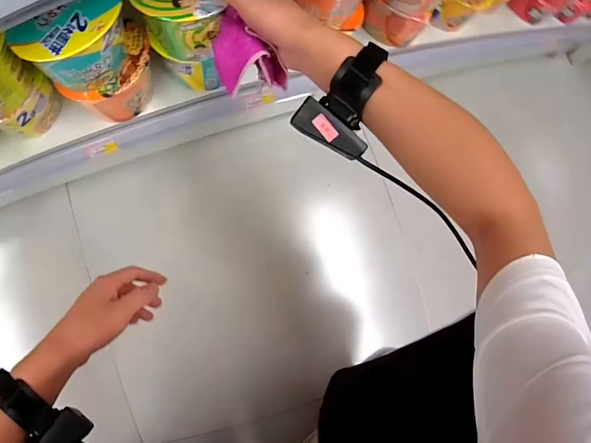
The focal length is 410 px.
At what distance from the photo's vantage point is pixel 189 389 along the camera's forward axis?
2.212 feet

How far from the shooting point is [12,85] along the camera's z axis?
38.4 centimetres

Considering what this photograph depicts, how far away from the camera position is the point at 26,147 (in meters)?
0.516

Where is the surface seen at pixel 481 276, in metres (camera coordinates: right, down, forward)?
(0.154, 0.042, 0.303)

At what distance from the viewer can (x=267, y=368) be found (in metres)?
0.711

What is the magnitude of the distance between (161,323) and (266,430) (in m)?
0.282

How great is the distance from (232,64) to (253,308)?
48.5cm

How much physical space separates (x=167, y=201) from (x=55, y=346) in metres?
0.451

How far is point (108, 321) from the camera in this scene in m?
0.349

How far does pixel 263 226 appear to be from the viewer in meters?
0.768

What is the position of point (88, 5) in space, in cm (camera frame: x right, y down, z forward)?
(-20.7, -23.8, 35.0)

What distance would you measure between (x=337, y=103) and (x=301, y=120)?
0.119 ft

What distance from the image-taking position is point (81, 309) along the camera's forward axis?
0.345 meters

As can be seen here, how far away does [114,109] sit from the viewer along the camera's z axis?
0.495 m

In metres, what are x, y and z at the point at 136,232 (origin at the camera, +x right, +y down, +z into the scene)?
(-0.290, 0.021, 0.703)

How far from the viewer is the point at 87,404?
0.636 metres

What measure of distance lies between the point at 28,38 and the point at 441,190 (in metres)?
0.433
